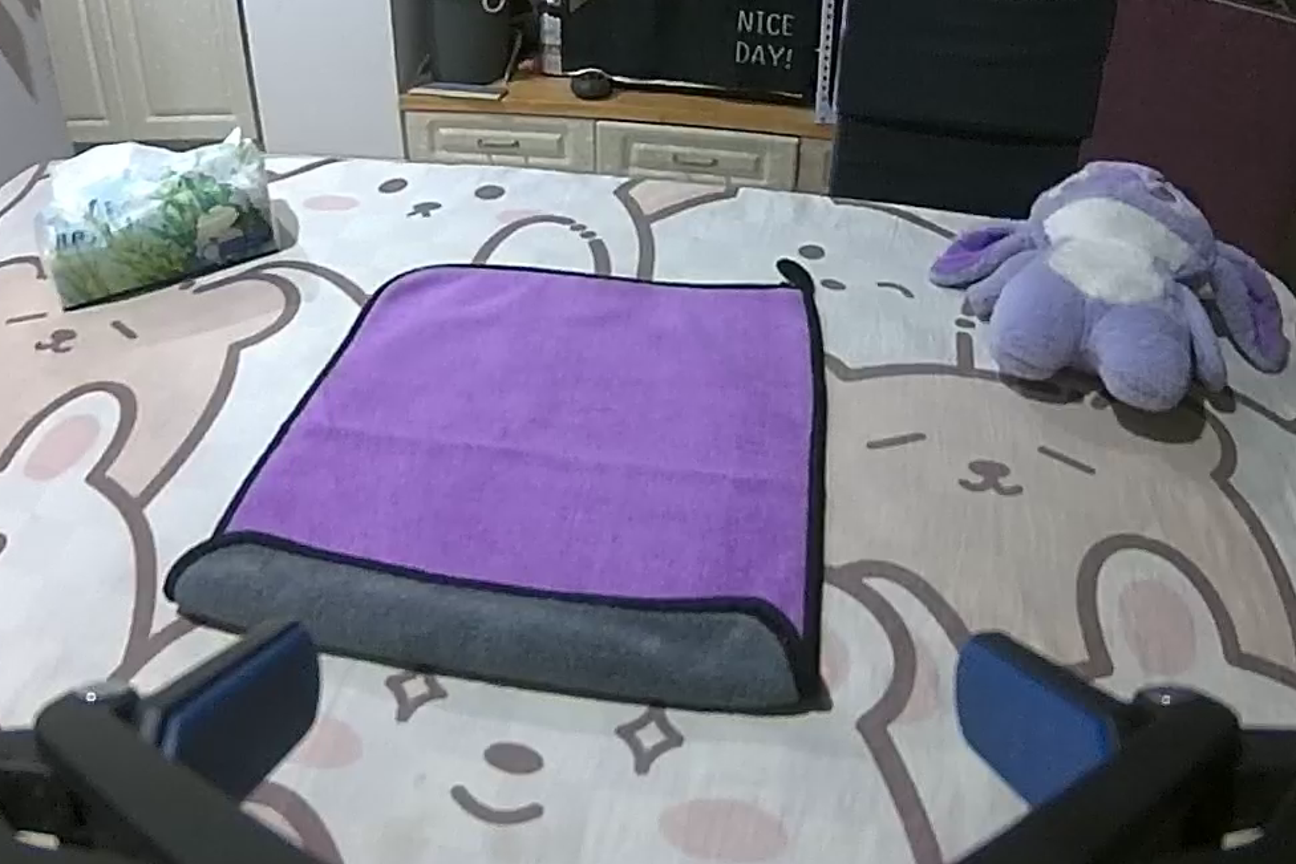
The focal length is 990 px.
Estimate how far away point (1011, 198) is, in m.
1.375
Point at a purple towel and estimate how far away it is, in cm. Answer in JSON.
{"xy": [546, 481], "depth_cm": 51.0}
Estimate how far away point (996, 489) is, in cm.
51.2
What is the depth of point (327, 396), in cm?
56.0
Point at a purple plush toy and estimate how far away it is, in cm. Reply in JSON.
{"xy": [1092, 283], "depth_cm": 56.2}
